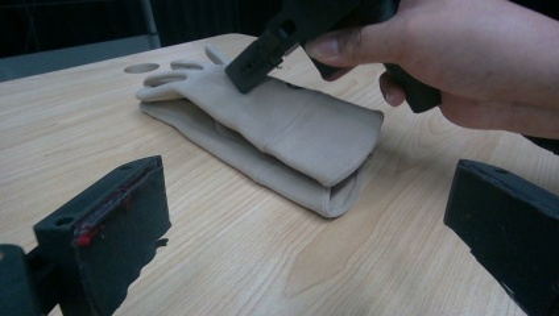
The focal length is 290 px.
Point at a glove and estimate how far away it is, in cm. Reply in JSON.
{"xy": [297, 132], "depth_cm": 19.6}
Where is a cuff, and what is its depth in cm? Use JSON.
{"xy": [343, 191], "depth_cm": 19.2}
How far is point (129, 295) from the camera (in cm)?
13.4
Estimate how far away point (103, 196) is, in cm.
6.5
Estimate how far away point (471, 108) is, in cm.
16.2
